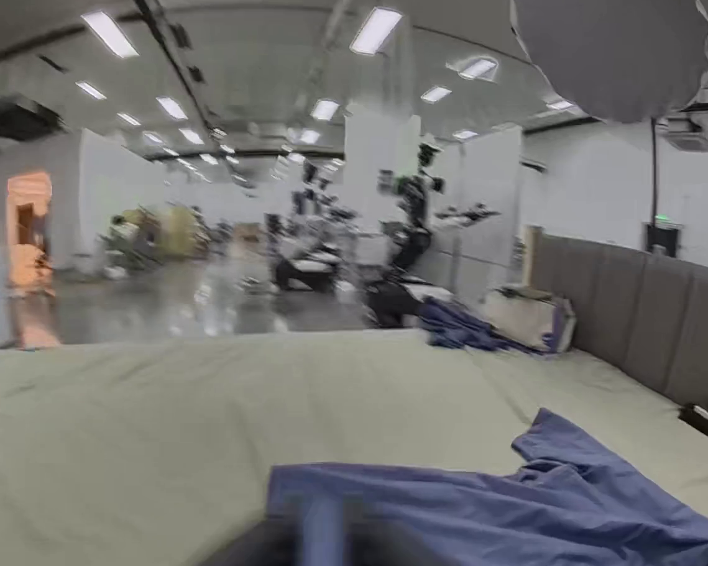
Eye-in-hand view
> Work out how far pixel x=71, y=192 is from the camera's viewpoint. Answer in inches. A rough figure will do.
It's roughly 200 in from the lens.
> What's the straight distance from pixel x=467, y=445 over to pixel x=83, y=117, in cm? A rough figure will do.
Around 866 cm.
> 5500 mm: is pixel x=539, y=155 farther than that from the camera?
yep
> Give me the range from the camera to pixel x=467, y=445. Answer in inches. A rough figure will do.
Somewhere near 20 in.
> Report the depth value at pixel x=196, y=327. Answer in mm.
2742 mm from the camera.
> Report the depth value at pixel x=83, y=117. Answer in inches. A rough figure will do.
Close to 219 in.
